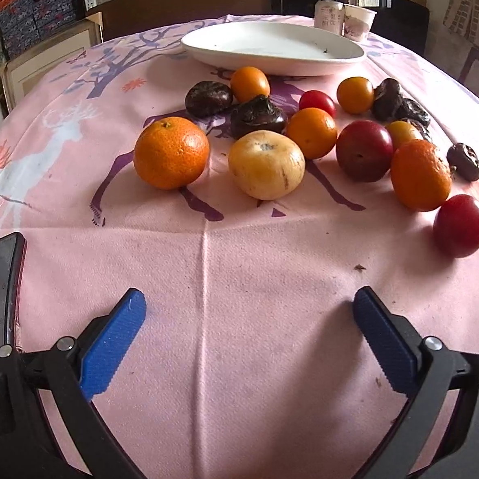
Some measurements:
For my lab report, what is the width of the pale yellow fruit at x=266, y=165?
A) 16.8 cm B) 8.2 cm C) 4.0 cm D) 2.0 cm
C
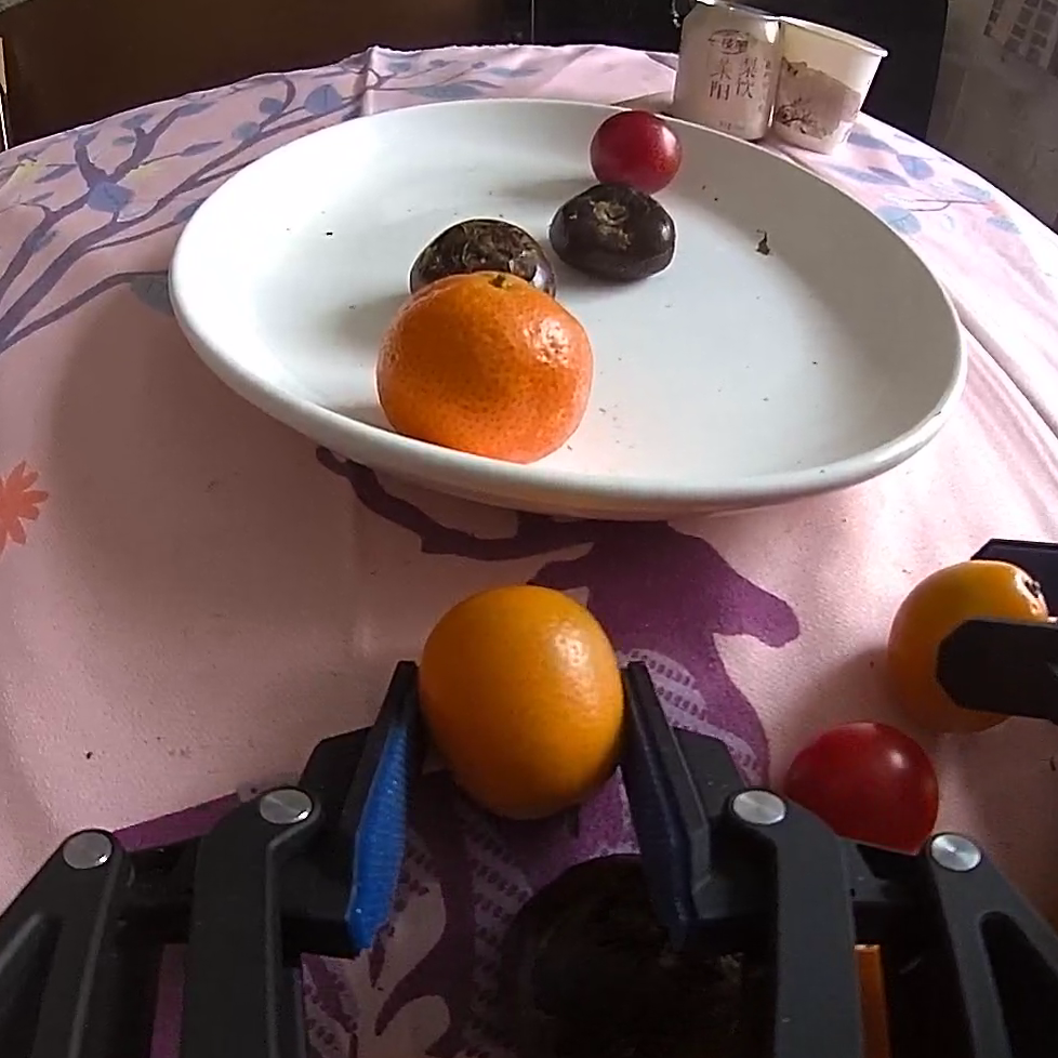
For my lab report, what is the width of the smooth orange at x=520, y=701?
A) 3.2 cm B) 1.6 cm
A
